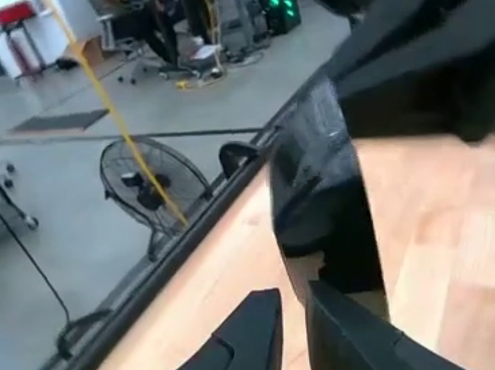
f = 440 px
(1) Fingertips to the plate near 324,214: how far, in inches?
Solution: About 0.9 in straight-line.
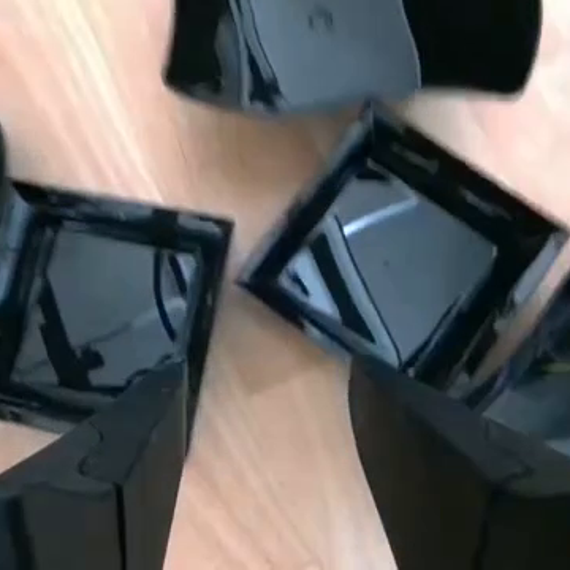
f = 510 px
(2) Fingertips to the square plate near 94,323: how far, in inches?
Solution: About 2.3 in straight-line.
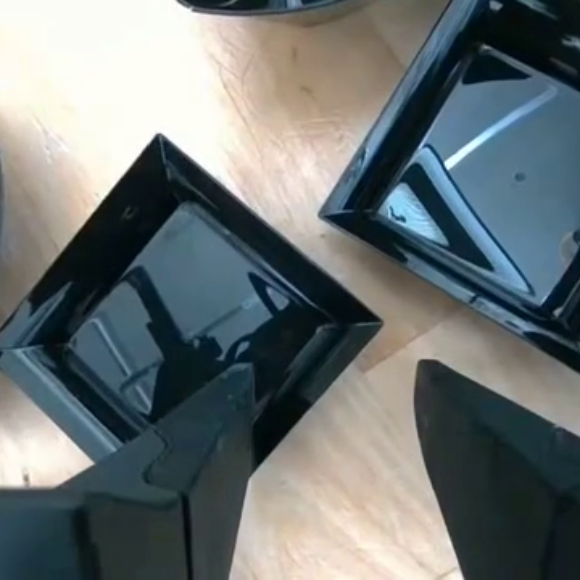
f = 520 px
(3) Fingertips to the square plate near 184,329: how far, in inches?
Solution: About 1.4 in straight-line.
